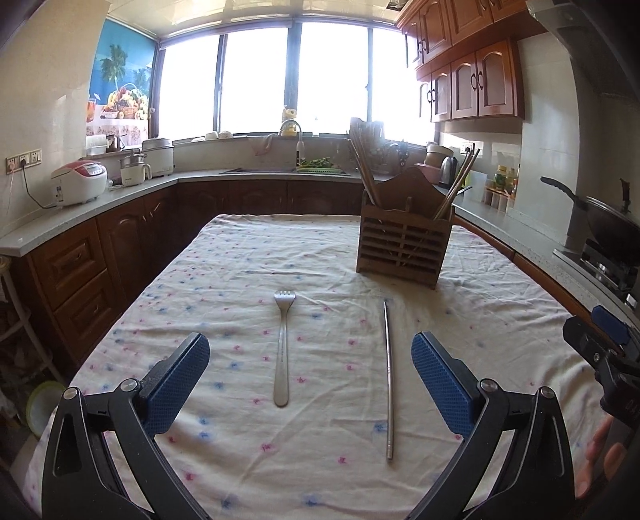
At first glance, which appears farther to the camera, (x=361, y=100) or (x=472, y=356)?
(x=361, y=100)

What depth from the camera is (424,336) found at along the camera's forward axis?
0.100m

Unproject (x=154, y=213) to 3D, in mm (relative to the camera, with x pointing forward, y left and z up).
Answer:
(1137, 834, 266)

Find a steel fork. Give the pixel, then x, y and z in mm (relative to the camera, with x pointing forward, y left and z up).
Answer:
(282, 352), at (243, 26, -92)

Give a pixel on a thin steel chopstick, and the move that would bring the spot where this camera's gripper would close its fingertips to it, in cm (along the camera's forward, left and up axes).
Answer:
[389,371], offset (8.9, -8.1, -7.3)

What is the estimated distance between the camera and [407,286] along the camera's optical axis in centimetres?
37.0

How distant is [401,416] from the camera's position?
17.2 centimetres

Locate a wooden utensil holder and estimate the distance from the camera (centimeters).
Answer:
(401, 248), 36.7 centimeters

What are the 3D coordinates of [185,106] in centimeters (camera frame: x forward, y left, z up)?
(172.8, 111.8, 142.9)

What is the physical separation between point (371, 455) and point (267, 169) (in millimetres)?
1877

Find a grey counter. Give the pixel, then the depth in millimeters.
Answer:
(100, 204), 758 millimeters

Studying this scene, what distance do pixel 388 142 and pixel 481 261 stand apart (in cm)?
141.0

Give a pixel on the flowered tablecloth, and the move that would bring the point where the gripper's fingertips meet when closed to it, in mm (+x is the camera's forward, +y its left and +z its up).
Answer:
(240, 288), offset (218, 97, -2)

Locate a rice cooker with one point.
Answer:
[78,182]

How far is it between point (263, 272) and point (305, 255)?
0.323 feet

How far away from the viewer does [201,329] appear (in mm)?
263

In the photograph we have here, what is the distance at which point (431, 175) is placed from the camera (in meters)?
1.503

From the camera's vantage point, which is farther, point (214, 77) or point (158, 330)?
point (214, 77)

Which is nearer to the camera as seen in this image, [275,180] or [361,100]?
[275,180]

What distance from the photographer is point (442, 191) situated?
4.006ft

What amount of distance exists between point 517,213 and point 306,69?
6.225 ft

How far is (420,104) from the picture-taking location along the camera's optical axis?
151.1 cm

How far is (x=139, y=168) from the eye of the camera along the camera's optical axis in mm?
1150
